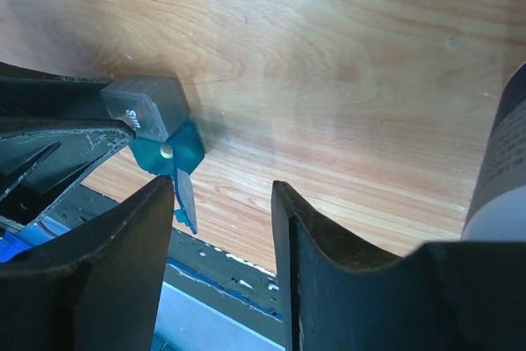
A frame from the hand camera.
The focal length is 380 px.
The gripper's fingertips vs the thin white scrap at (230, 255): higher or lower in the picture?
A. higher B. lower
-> A
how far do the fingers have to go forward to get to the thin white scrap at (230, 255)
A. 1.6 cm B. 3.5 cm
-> B
